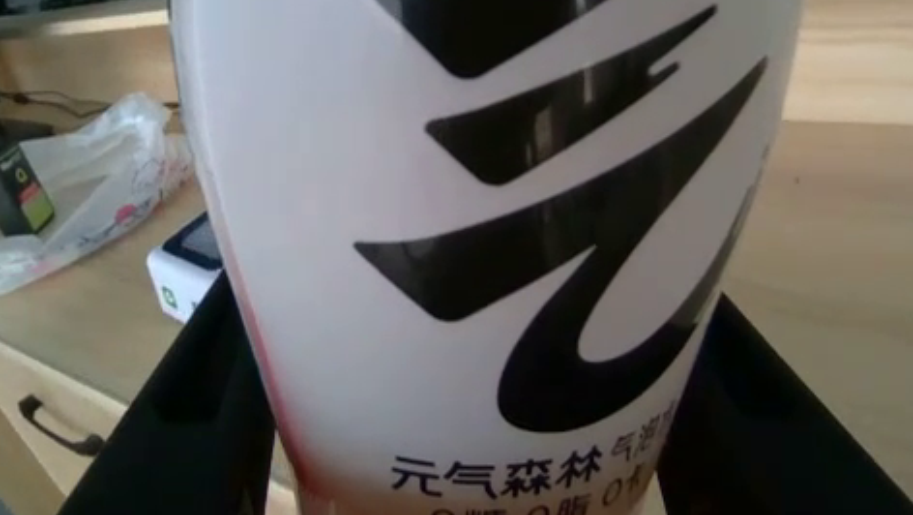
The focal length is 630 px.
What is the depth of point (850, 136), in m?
0.516
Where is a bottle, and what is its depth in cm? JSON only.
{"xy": [490, 196], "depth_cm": 5.7}
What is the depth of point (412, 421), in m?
0.071
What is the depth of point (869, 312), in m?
0.365
